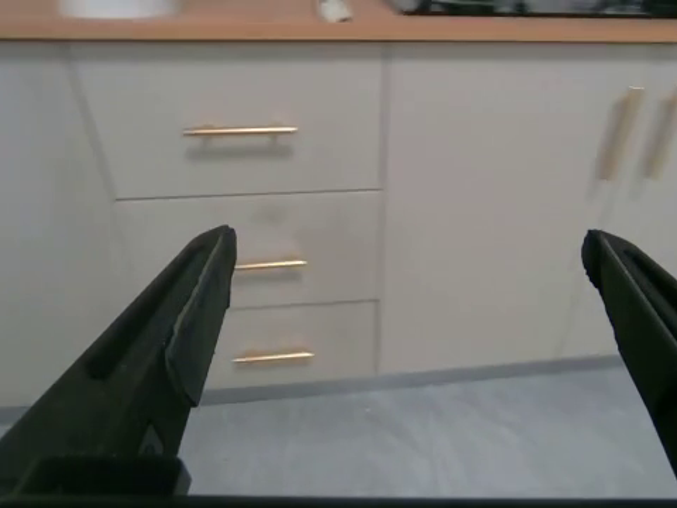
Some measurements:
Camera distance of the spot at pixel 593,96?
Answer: Its depth is about 62.8 cm.
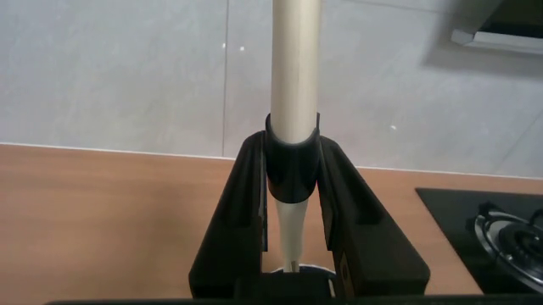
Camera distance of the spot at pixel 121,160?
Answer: Its depth is about 62.3 cm.
